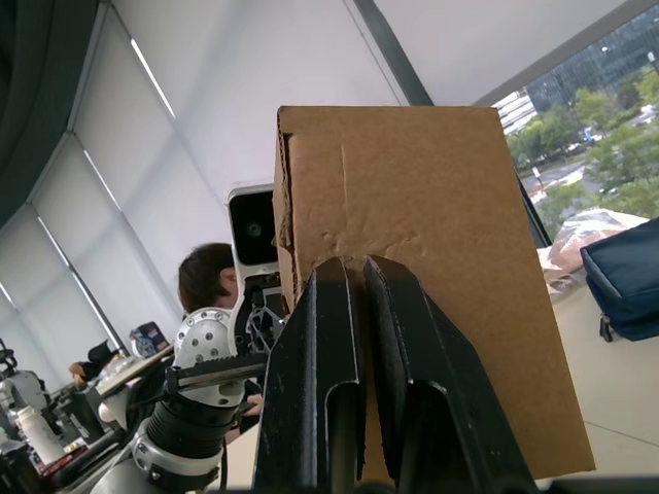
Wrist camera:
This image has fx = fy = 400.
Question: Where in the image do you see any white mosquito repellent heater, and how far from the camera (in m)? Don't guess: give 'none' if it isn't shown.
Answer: none

Question: Which is nearer to the camera, would you say: pixel (574, 271) or the person at pixel (210, 283)? Don't guess: give 'none' if it isn't shown.
Answer: pixel (574, 271)

